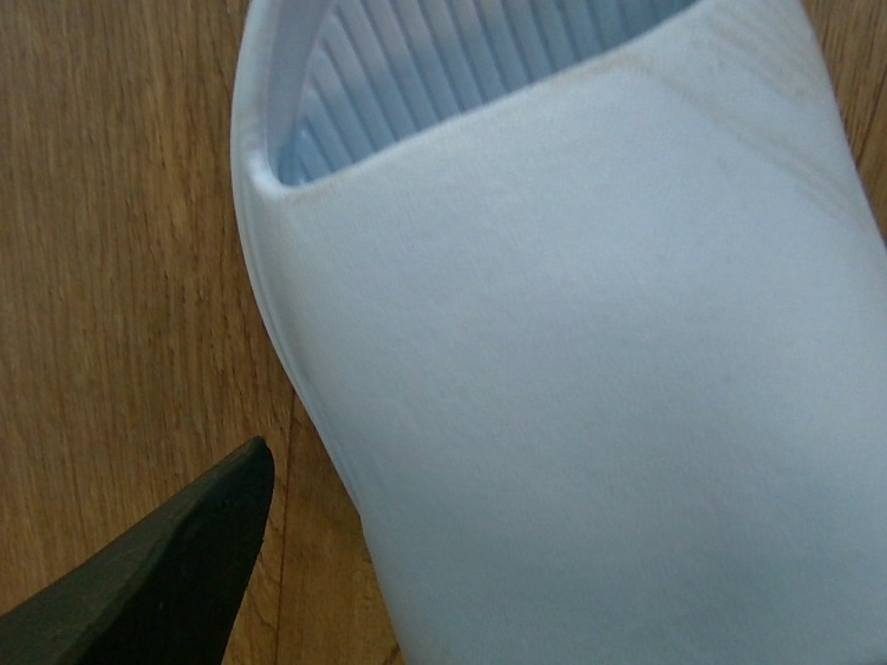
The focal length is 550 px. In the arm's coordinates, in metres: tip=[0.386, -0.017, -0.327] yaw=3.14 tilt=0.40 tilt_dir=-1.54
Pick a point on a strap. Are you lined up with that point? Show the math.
Strap: pixel (582, 389)
Spot straight below the gripper: (490, 456)
Gap right in the picture ~ 0.008 m
Gap up in the picture ~ 0.020 m
Picture right, in the arm's axes = (cos(yaw), sin(yaw)) = (cos(3.14), sin(3.14)) = (-1.000, 0.002)
Picture up, in the arm's axes = (-sin(yaw), cos(yaw)) = (-0.002, -1.000)
Move = gap right * picture right + gap up * picture up = 0.008 * (-1.000, 0.002) + 0.020 * (-0.002, -1.000) = (-0.008, -0.020) m
Goal = tip + move = (0.386, -0.017) + (-0.008, -0.020) = (0.378, -0.037) m
Distance to move = sqrt((-0.008)**2 + (-0.020)**2) = 0.022 m
Lined up (within 0.02 m)? 0.022 >= 0.02, so no
